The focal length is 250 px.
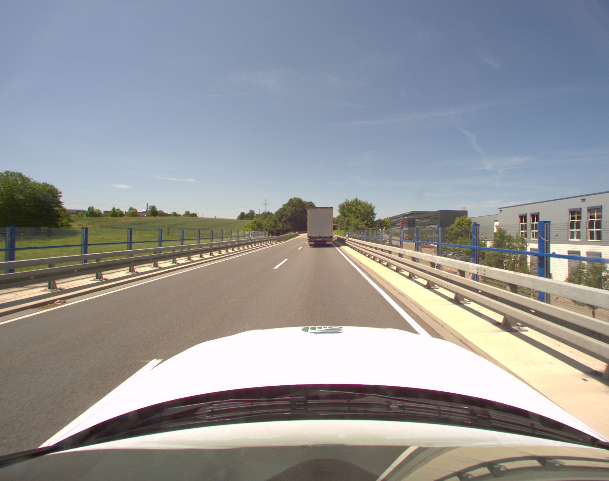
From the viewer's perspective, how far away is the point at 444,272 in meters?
4.93

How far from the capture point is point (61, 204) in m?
78.9

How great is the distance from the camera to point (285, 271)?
9.90 m

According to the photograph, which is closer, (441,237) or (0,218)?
(441,237)

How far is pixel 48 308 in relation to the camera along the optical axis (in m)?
5.55

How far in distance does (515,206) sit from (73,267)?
70.3 metres

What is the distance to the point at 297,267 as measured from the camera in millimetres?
10912

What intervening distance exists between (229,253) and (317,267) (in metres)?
8.91

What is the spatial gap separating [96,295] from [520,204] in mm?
68817

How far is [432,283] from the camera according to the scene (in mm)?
6279

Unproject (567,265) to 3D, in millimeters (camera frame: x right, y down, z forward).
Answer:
(45271, 4326, 41018)

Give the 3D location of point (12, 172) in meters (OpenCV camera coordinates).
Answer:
(-74.90, -17.48, 69.06)

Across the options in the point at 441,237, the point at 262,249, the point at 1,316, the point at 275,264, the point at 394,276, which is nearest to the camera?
the point at 1,316

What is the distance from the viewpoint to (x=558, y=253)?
3.84 meters

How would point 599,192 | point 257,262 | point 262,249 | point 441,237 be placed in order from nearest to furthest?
point 441,237
point 257,262
point 262,249
point 599,192

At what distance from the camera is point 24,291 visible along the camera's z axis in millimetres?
6506

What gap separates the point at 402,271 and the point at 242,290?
17.8 ft

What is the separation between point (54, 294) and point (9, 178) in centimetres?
9466

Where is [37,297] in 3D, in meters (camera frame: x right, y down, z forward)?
(-6.01, 1.25, 6.12)

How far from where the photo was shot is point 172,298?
20.0 ft

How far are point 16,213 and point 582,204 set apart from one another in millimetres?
122042

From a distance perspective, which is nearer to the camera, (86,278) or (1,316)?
(1,316)
